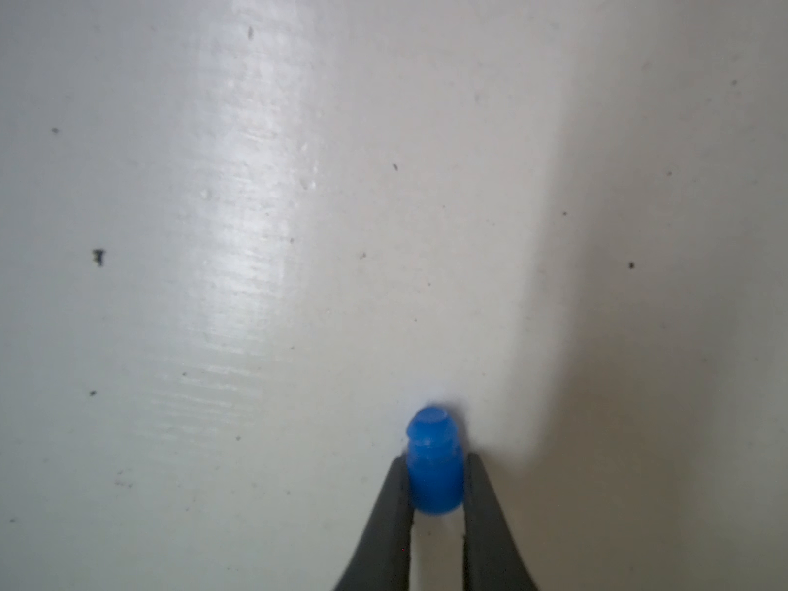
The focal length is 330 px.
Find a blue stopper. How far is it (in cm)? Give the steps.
Pixel: (435, 452)
Endpoints: (406, 460), (463, 460)
Span in the image = 463 − 406 = 57 px
Real span ≈ 1.5 cm
Depth = focal length × real span ÷ span in the image = 330 × 1.5 ÷ 57 = 8.7 cm
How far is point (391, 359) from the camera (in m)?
0.095
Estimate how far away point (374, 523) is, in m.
0.070
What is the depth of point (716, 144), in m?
0.087
